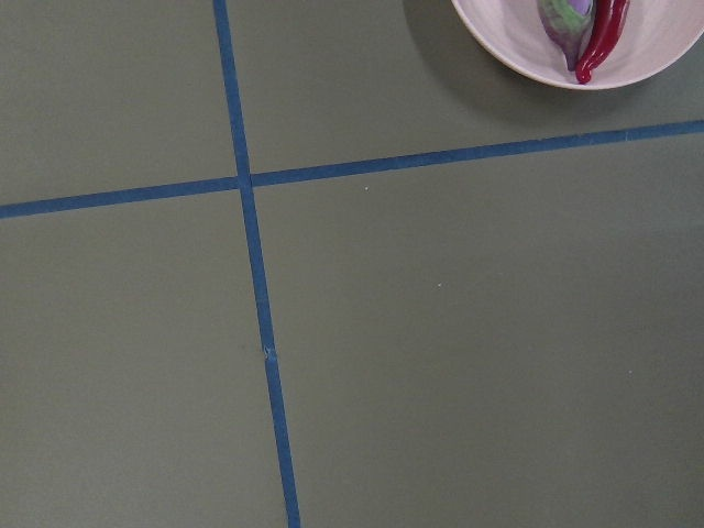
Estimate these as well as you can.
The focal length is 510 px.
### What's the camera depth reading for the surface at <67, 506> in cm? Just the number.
38.7

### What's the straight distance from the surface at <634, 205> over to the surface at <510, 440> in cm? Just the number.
21.4

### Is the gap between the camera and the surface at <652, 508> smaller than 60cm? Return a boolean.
True

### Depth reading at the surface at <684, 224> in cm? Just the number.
41.5

